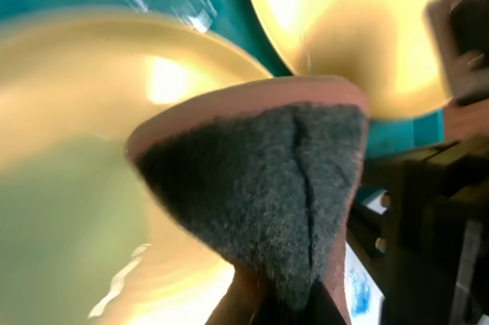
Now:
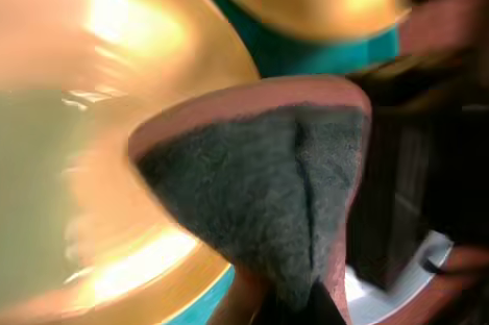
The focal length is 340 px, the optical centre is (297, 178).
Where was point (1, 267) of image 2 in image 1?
[85, 298]
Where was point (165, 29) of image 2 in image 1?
hidden
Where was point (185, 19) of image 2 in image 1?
hidden
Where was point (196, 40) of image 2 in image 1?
hidden
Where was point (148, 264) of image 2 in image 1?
[200, 310]
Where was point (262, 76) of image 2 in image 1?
hidden
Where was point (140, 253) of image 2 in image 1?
[195, 299]
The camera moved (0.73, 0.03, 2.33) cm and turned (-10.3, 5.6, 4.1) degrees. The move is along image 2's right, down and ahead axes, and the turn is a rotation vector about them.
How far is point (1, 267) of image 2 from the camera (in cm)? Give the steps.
In image 1: (85, 298)
Lens distortion: small
With the camera's turn undone = (85, 298) rotated by (10.3, -5.6, -4.1) degrees = (56, 254)
Shift in x = 56 - 1 = 55 px
Pixels from centre = 56 - 297 = -241 px
Depth = (focal length * move right - pixels from centre * move ahead) / shift = (340 * 0.73 - (-241) * 2.33) / 55 = (248.2 - (-561.53)) / 55 = 809.73 / 55 = 14.7 cm
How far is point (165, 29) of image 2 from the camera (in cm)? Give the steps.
In image 1: hidden, so can't triangulate
Depth ~ 14.8 cm
